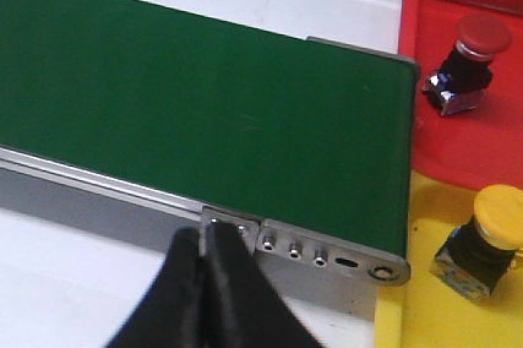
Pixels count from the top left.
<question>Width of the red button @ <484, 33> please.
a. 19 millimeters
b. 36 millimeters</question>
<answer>b</answer>
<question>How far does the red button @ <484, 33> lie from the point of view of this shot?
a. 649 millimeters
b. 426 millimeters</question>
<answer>b</answer>
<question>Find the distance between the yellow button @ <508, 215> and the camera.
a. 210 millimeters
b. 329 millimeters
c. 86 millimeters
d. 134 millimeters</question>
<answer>b</answer>
